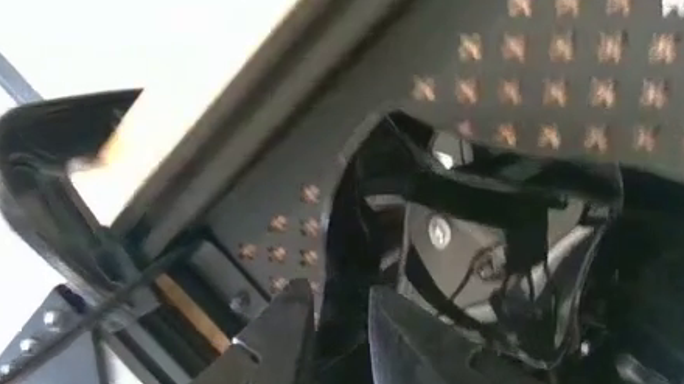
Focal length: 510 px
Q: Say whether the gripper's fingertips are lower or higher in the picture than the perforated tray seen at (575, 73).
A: Lower
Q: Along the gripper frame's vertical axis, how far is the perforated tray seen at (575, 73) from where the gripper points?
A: Up by 0.046 metres
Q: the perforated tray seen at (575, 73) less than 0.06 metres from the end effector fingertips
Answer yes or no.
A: No
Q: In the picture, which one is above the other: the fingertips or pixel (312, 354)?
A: The fingertips
